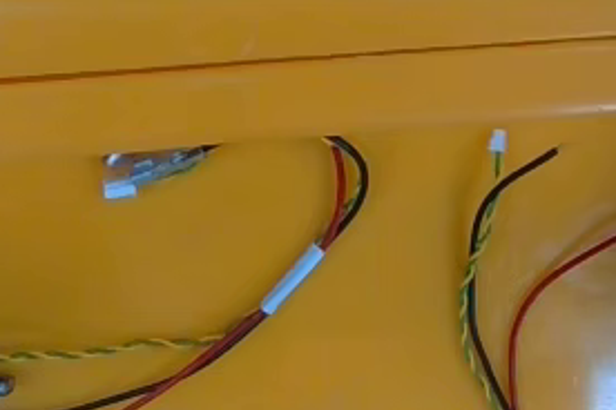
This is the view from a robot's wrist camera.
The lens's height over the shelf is 21.8 cm.
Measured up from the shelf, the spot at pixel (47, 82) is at 6.3 cm.
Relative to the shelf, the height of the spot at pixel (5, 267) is 0.0 cm.
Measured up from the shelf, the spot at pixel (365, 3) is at 6.3 cm.
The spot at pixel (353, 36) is 6.3 cm above the shelf.
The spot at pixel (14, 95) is 6.3 cm above the shelf.
